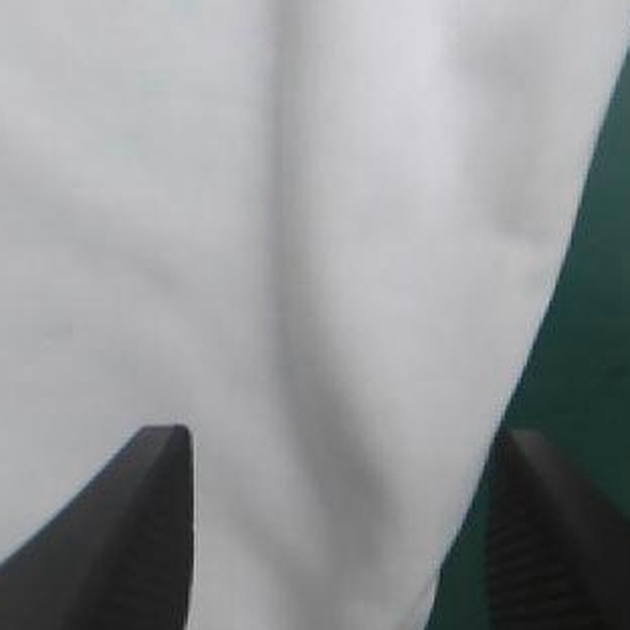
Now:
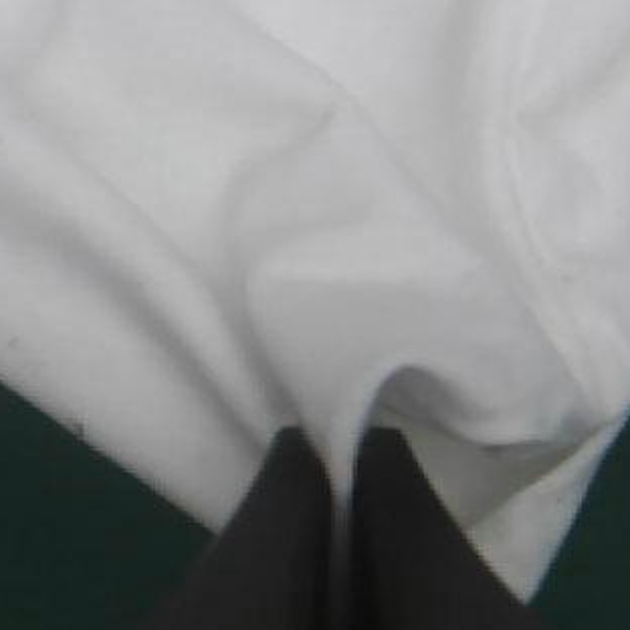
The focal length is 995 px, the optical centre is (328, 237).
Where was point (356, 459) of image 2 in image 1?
on the gripper
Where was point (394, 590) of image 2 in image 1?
on the gripper
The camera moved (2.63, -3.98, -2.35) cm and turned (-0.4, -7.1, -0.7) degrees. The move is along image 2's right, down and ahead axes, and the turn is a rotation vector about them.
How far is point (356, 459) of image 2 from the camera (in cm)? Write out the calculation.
Same point in image 1: it moves with the camera, so can't triangulate
Estimated depth ≈ 10.8 cm
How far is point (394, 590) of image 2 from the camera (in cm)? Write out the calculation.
Same point in image 1: it moves with the camera, so can't triangulate
Estimated depth ≈ 8.3 cm
